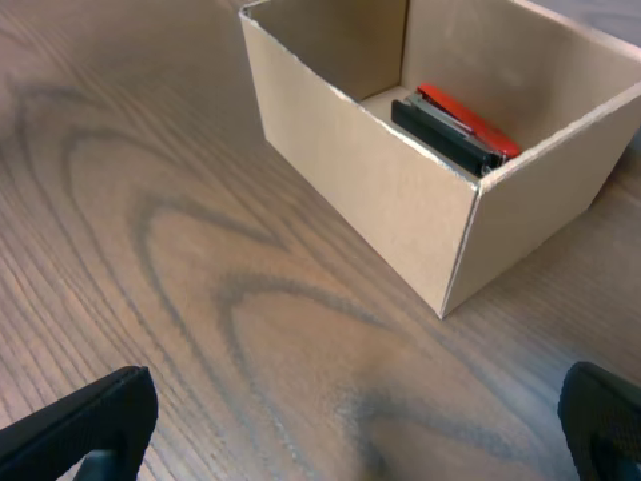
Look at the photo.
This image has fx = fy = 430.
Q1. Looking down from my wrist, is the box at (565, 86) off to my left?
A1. No

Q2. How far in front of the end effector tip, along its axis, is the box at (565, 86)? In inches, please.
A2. Approximately 7.7 inches

